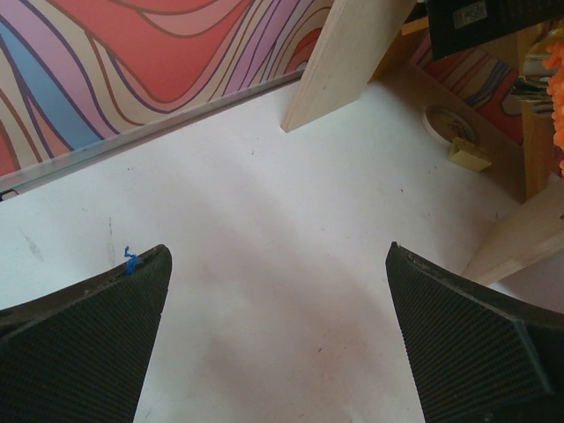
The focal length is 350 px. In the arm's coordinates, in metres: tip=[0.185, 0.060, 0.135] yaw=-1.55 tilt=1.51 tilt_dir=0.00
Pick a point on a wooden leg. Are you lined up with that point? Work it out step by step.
Wooden leg: pixel (523, 238)
Going straight down, the gripper lands at: (221, 337)
Offset right in the image ≈ 0.246 m
Offset up in the image ≈ 0.084 m
Image right, in the arm's axes = (cos(yaw), sin(yaw)) = (cos(-1.55), sin(-1.55)) = (0.021, -1.000)
Image up, in the arm's axes = (-sin(yaw), cos(yaw)) = (1.000, 0.021)
Move = offset right * image right + offset up * image up = 0.246 * (0.021, -1.000) + 0.084 * (1.000, 0.021) = (0.089, -0.244) m
Target = tip + move = (0.185, 0.060) + (0.089, -0.244) = (0.274, -0.184) m
Distance to move = sqrt(0.089^2 + (-0.244)^2) = 0.260 m
Lined up (within 0.02 m)? 0.260 >= 0.02, so no
